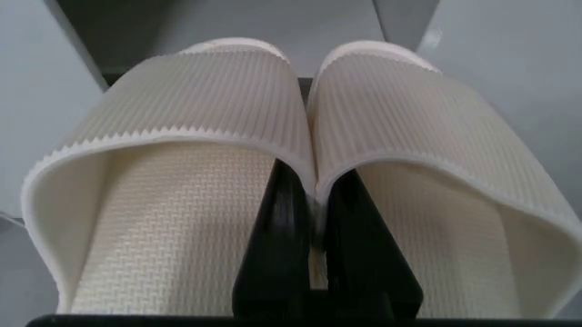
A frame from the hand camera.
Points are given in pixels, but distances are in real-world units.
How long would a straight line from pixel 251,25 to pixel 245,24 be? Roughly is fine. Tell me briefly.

Around 1 centimeter, point to point.

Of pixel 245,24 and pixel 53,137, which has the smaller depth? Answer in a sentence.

Pixel 53,137 is nearer.

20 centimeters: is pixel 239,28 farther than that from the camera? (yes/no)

yes

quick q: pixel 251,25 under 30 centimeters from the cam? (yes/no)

no

